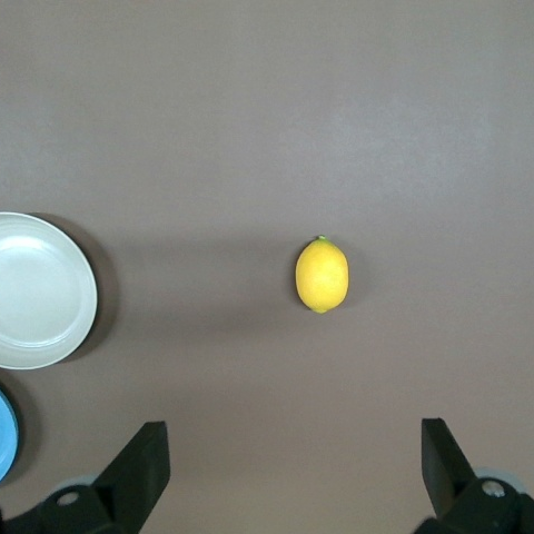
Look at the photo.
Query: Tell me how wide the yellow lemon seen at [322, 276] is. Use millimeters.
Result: 75 millimeters.
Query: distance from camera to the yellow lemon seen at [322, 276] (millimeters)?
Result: 495 millimeters.
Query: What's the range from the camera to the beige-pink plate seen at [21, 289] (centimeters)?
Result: 53.6 centimeters.
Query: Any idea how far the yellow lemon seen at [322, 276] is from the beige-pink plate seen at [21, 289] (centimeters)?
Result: 38.1 centimeters.
